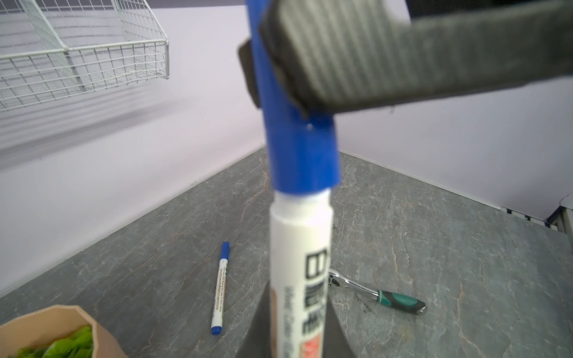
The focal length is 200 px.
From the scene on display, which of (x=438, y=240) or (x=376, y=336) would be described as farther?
(x=438, y=240)

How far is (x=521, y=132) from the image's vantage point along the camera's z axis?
41.4 centimetres

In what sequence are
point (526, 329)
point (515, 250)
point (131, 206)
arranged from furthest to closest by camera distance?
point (131, 206) → point (515, 250) → point (526, 329)

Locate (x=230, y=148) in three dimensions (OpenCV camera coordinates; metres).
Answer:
(-0.184, -0.078, 0.617)

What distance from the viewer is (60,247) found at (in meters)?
0.390

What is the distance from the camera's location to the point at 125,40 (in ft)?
1.176

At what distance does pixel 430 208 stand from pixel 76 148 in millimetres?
708

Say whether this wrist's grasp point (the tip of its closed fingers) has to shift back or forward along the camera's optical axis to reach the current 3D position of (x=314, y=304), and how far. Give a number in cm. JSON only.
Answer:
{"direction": "back", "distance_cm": 4.9}

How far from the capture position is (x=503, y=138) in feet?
1.423

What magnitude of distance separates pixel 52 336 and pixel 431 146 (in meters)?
0.718

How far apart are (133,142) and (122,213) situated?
6.02 inches

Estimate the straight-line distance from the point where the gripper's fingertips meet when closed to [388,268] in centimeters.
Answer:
31.1

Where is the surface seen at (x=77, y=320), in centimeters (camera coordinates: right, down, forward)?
(-21.2, 13.4, 20.0)

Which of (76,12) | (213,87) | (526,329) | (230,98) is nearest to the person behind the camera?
(526,329)

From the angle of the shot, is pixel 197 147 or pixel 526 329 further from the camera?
pixel 197 147

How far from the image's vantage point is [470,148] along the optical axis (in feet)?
1.558

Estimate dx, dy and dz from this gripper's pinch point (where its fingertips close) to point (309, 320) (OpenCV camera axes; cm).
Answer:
(0.5, -2.0, -4.8)

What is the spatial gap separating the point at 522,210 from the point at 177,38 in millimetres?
857

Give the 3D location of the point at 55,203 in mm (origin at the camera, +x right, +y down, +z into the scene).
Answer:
(-429, 48, 368)

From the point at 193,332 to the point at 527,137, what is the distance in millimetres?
695

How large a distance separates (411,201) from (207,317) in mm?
450

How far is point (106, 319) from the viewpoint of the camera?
296 millimetres

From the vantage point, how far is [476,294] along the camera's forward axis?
0.994ft

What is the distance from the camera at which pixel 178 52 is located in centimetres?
43.7

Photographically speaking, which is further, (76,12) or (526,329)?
(76,12)

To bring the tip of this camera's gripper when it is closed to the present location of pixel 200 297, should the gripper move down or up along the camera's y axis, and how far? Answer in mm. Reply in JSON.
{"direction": "down", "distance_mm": 126}

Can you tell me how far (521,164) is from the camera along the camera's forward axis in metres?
0.436
